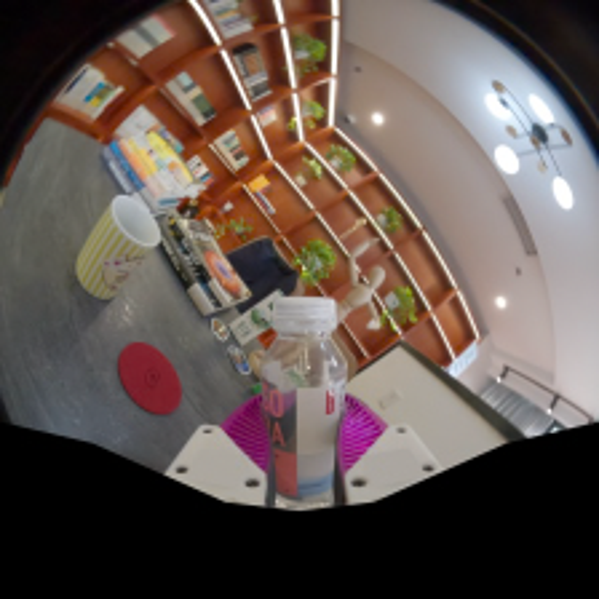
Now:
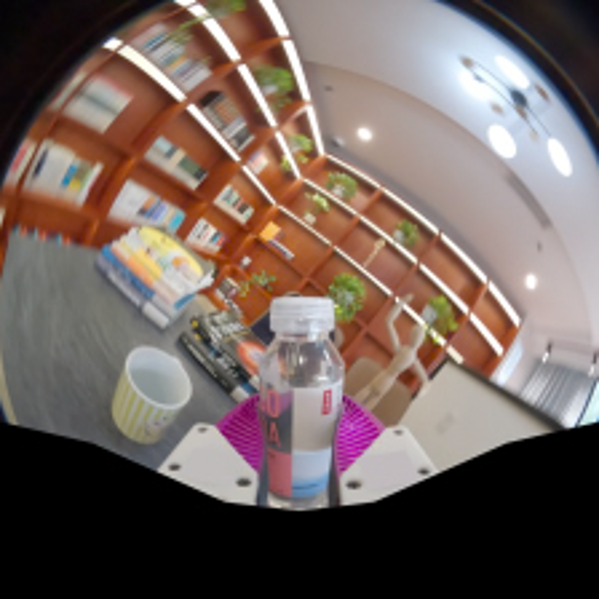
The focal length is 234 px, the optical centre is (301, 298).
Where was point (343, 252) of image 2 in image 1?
[324, 220]
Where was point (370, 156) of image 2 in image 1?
[376, 140]
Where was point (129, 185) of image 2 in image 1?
[141, 110]
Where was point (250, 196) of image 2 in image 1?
[249, 145]
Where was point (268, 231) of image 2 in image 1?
[257, 183]
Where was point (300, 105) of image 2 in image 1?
[325, 76]
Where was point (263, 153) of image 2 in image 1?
[274, 109]
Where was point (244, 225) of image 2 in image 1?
[236, 172]
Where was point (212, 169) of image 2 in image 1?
[222, 112]
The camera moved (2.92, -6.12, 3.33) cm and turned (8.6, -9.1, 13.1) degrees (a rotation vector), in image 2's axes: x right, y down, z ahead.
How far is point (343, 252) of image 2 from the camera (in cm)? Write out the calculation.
Same point in image 1: (324, 220)
Lens distortion: small
Corrected for the turn = (324, 220) rotated by (-8.6, 9.1, -13.1) degrees = (346, 249)
Shift in x = 346 − 343 = 3 px, too small to triangulate
Estimated depth ≈ 234.1 cm
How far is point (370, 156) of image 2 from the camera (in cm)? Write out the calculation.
Same point in image 1: (376, 140)
Lens distortion: too large to triangulate
Estimated depth ≈ 207.0 cm
